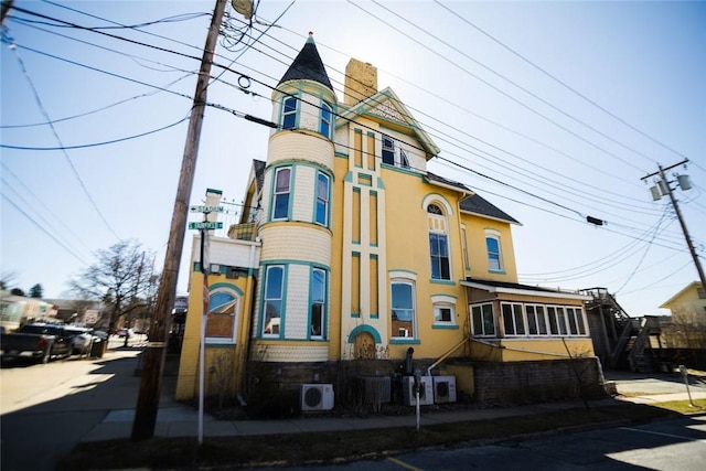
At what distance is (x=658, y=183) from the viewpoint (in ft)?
62.8

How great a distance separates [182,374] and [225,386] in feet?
4.84

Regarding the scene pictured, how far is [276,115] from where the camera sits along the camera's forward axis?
14367mm

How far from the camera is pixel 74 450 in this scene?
5590 mm

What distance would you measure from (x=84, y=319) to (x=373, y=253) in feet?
96.2

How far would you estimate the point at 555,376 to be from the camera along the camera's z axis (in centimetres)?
1461

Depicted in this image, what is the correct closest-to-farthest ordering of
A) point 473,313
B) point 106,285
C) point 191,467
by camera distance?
point 191,467 < point 473,313 < point 106,285

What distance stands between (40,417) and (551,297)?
18.3 m

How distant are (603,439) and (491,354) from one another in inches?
221

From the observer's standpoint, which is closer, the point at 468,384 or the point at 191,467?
the point at 191,467

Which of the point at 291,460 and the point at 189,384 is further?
the point at 189,384

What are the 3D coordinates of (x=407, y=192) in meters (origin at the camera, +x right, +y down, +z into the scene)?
(2.82, -2.22, 16.80)

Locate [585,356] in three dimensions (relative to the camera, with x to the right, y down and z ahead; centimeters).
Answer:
(1109, 580, 1554)

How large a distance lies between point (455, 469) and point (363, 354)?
705 cm

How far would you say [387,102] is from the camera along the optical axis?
17.4m

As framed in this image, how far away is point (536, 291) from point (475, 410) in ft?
22.5

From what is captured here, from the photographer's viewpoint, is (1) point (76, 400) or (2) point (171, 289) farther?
(1) point (76, 400)

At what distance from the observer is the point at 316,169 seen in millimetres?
13492

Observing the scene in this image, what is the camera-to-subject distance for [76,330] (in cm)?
1958

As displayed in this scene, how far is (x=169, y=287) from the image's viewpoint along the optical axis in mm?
6812

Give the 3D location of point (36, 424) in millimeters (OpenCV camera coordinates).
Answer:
(-5131, 3063, 5281)

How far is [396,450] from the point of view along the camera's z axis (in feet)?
23.4

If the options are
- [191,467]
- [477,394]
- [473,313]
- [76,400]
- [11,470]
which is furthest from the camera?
[473,313]
